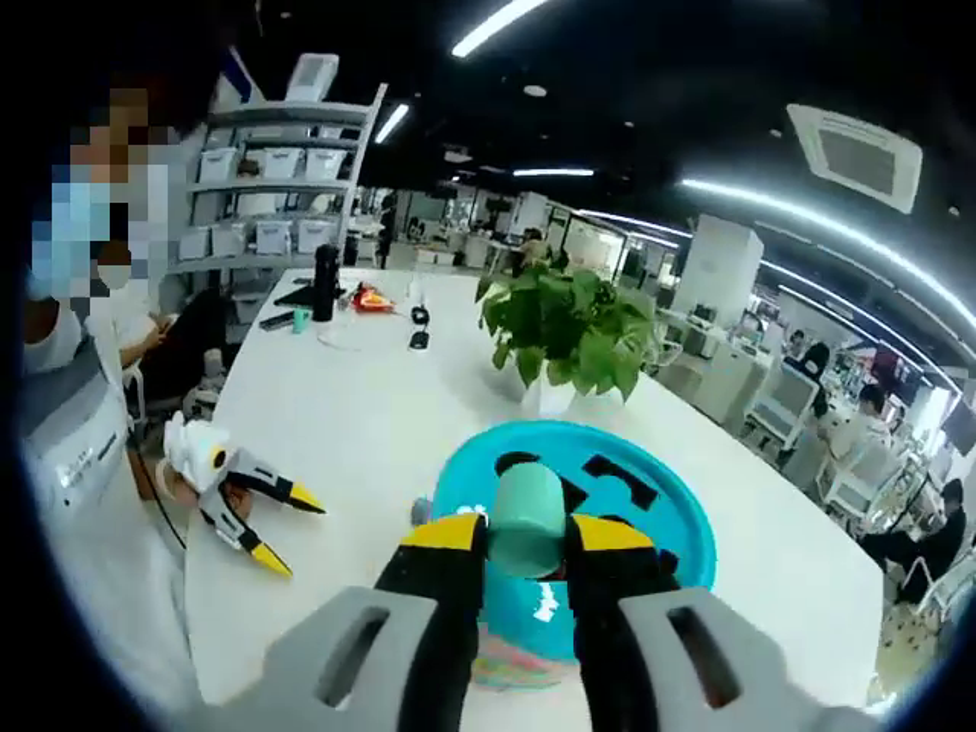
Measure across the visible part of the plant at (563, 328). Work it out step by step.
Actual size ~ 34.9 cm
Endpoints: (480, 317), (654, 341)
Size in the image = sqrt((654 - 480)**2 + (341 - 317)**2) = 176 px
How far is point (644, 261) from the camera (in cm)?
558.3
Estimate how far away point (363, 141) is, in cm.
154.5
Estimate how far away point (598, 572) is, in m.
0.07
